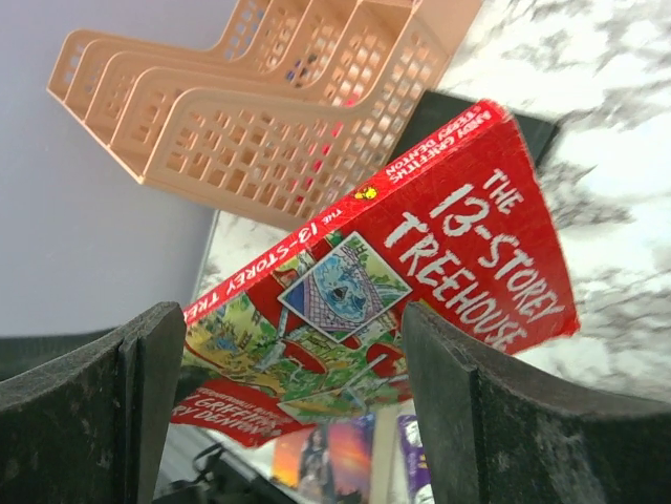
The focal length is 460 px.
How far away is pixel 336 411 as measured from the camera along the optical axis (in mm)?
237

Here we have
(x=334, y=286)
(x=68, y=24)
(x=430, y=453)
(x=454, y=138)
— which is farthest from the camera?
(x=68, y=24)

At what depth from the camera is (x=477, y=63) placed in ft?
1.640

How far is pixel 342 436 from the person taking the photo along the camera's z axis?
0.477m

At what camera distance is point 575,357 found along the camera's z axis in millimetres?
392

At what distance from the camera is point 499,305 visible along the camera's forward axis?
198 millimetres

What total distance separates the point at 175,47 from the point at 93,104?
162 millimetres

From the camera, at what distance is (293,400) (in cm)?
21.9

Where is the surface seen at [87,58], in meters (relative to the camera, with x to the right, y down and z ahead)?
(-0.275, -0.215, 0.487)

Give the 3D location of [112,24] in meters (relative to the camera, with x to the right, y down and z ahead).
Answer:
(-0.307, -0.313, 0.605)

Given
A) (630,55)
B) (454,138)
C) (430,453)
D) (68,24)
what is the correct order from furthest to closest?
(68,24) > (630,55) > (454,138) > (430,453)

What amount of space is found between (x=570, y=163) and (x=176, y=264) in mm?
582

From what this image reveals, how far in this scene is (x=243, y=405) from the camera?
21.5cm

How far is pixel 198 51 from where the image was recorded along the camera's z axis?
1.928ft

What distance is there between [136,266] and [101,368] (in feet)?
2.151

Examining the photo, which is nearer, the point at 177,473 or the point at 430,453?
the point at 430,453

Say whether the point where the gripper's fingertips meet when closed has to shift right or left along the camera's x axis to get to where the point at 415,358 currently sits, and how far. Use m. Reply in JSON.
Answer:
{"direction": "right", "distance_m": 0.037}

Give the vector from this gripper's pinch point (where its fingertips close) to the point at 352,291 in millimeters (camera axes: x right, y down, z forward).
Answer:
(21, -5, 22)

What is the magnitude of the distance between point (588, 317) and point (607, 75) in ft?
0.712

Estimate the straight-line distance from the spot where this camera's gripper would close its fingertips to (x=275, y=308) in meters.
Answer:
0.021

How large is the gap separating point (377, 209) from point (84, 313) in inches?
24.82

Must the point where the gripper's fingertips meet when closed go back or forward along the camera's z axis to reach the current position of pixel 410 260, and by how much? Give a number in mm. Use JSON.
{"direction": "forward", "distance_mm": 19}

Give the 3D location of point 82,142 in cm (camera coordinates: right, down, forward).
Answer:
(-34.6, -15.0, 59.9)

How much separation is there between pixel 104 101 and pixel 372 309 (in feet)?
1.321

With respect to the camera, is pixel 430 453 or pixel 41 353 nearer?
pixel 430 453

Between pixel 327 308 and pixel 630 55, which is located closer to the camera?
pixel 327 308

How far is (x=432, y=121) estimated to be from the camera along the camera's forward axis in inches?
19.63
